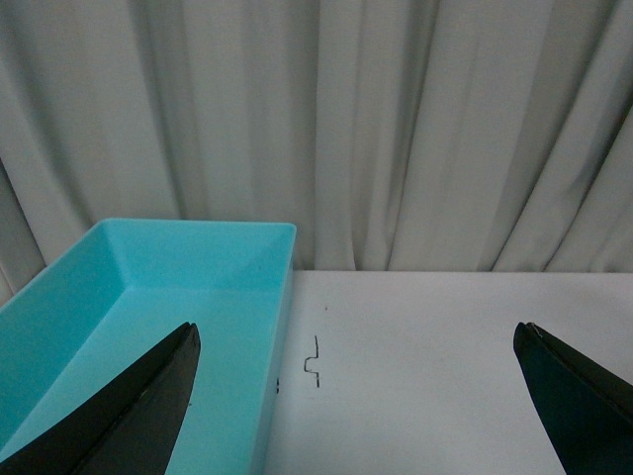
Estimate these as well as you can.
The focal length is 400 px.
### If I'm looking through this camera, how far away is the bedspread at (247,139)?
bedspread not visible

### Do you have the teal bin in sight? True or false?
true

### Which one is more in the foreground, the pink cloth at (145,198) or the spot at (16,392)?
no pink cloth visible

